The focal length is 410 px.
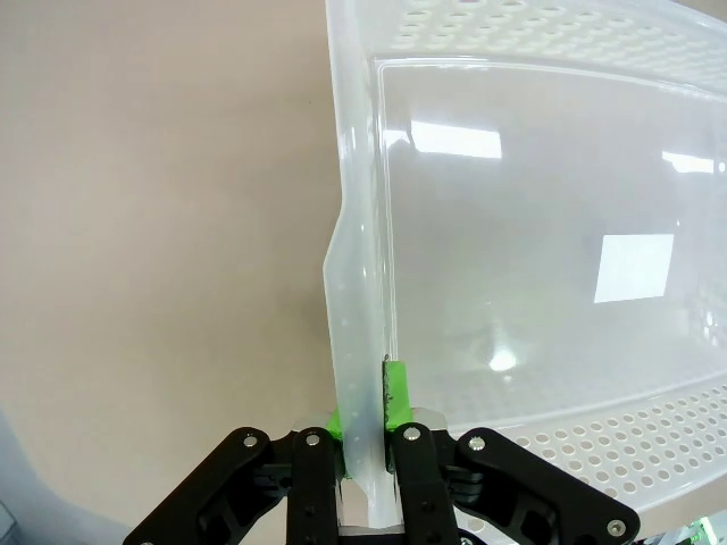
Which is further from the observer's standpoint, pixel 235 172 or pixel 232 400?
pixel 232 400

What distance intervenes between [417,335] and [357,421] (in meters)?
0.113

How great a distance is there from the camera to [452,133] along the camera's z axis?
0.184 meters

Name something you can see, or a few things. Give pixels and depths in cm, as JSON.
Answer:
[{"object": "table", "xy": [160, 227], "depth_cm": 21.2}, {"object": "small white lattice-walled plastic basket", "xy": [545, 239], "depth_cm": 20.0}]

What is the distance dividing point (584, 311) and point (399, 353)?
111 mm

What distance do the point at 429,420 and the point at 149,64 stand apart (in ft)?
0.715

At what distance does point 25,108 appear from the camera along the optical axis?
0.193 metres

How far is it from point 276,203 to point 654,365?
0.860ft

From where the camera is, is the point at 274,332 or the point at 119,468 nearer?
the point at 274,332

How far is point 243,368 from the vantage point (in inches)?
9.32

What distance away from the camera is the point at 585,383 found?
0.230 metres

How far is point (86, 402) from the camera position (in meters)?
0.269

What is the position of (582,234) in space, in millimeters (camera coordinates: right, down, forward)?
(118, -24, 199)

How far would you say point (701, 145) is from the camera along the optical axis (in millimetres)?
178

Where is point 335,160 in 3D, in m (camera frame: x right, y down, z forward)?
(-0.013, -0.056, 0.191)

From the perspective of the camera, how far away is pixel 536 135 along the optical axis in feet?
0.599

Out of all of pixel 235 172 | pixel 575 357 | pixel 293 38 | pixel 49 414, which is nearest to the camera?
pixel 293 38

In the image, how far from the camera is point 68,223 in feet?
0.714
